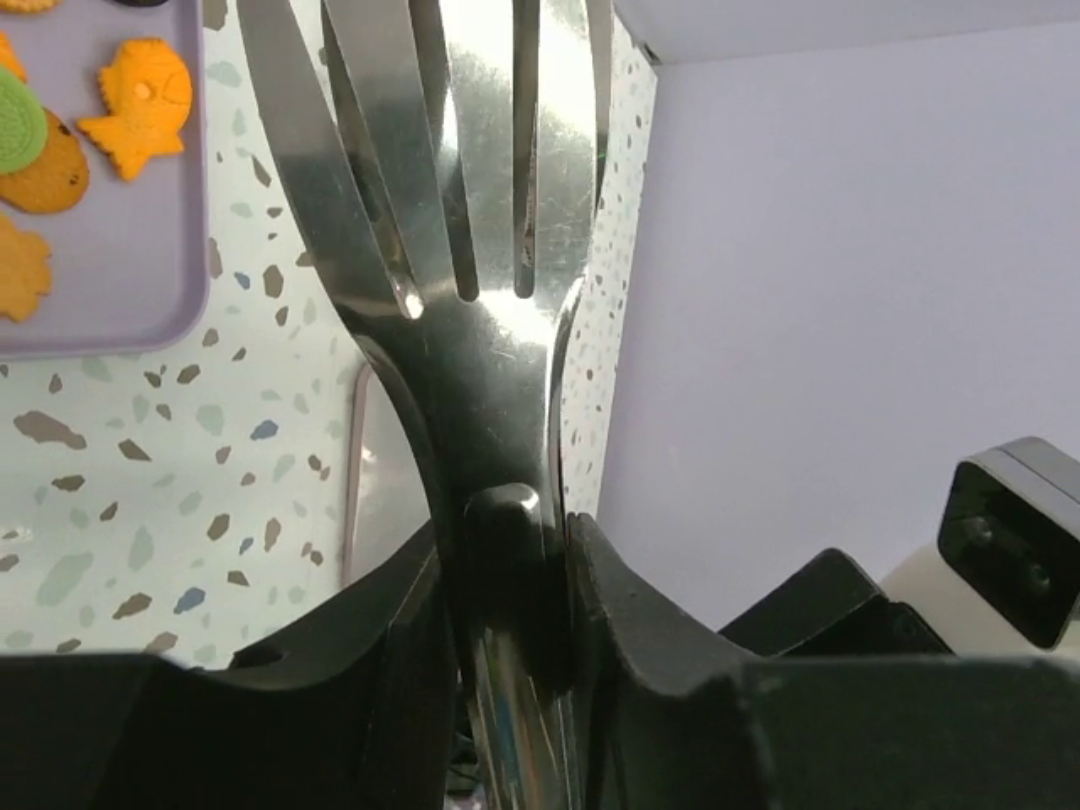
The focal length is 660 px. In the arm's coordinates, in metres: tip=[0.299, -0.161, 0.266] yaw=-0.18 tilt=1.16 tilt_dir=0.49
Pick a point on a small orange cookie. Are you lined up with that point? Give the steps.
Small orange cookie: at (24, 252)
Where the gripper would land if lowered straight down: left of the picture
Error right in the picture ≈ 0.018 m
Error up in the picture ≈ 0.058 m
Picture right, in the arm's axes = (cos(yaw), sin(yaw)) = (cos(-0.18), sin(-0.18)) = (0.984, -0.179)
Picture up, in the arm's axes = (-sin(yaw), cos(yaw)) = (0.179, 0.984)
Move = error right · picture right + error up · picture up = 0.018 · (0.984, -0.179) + 0.058 · (0.179, 0.984) = (0.028, 0.054) m
New position = tip + move = (0.299, -0.161) + (0.028, 0.054) = (0.327, -0.107) m
Length of the move = √(0.028² + 0.054²) = 0.061 m
Lined up (within 0.02 m)? 0.061 ≥ 0.02, so no
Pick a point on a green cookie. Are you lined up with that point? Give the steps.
Green cookie: at (31, 127)
Where the gripper would land if lowered straight down: left of the picture
Error right in the picture ≈ 0.022 m
Error up in the picture ≈ 0.104 m
Picture right, in the arm's axes = (cos(yaw), sin(yaw)) = (cos(-0.18), sin(-0.18)) = (0.984, -0.179)
Picture up, in the arm's axes = (-sin(yaw), cos(yaw)) = (0.179, 0.984)
Move = error right · picture right + error up · picture up = 0.022 · (0.984, -0.179) + 0.104 · (0.179, 0.984) = (0.040, 0.098) m
New position = tip + move = (0.299, -0.161) + (0.040, 0.098) = (0.339, -0.063) m
Length of the move = √(0.040² + 0.098²) = 0.106 m
Lined up (within 0.02 m)? 0.106 ≥ 0.02, so no
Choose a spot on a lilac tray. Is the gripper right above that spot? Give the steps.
Lilac tray: at (129, 245)
Where the gripper would land if lowered straight down: left of the picture
Error right in the picture ≈ 0.067 m
Error up in the picture ≈ 0.062 m
Picture right, in the arm's axes = (cos(yaw), sin(yaw)) = (cos(-0.18), sin(-0.18)) = (0.984, -0.179)
Picture up, in the arm's axes = (-sin(yaw), cos(yaw)) = (0.179, 0.984)
Move = error right · picture right + error up · picture up = 0.067 · (0.984, -0.179) + 0.062 · (0.179, 0.984) = (0.077, 0.049) m
New position = tip + move = (0.299, -0.161) + (0.077, 0.049) = (0.376, -0.112) m
Length of the move = √(0.077² + 0.049²) = 0.091 m
Lined up (within 0.02 m)? 0.091 ≥ 0.02, so no
